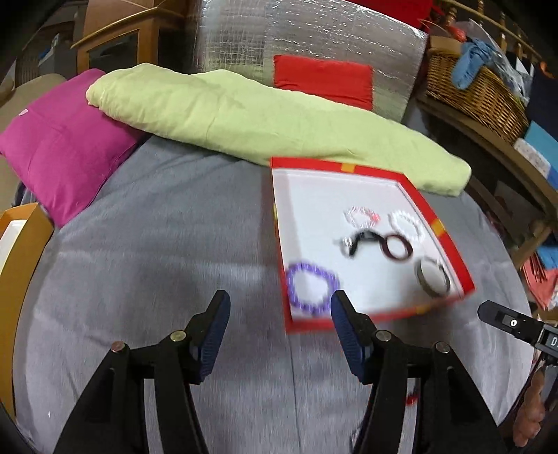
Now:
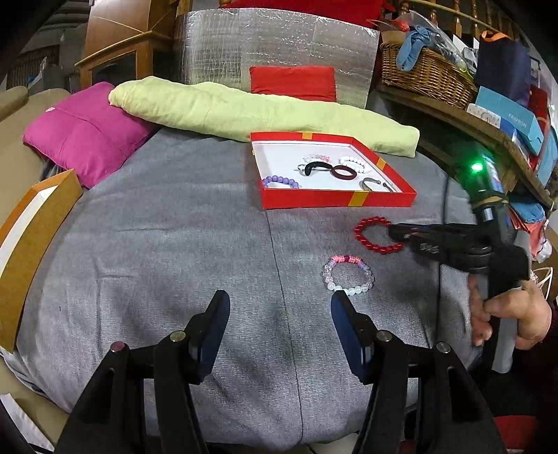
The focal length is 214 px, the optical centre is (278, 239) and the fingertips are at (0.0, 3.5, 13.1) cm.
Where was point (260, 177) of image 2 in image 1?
[282, 265]
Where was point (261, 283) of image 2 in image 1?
out of view
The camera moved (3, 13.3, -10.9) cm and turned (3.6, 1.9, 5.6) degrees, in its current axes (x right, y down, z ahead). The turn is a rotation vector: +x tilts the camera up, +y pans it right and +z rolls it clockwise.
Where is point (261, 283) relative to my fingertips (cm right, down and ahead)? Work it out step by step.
Match in image 1: out of view, so can't triangulate
Depth by eye ≈ 19.8 cm
Right of the camera = (x - centre x) · depth / focal length = (261 - 278) · 19.8 / 214 = -1.6 cm
Down from the camera = (y - centre y) · depth / focal length = (283 - 239) · 19.8 / 214 = 4.1 cm
From the fingertips = (right, down, depth) - fingertips = (-1.6, 4.1, 19.8) - (0.0, 3.5, 13.1) = (-1.6, 0.6, 6.7) cm
Is that point where the fingertips would close? no
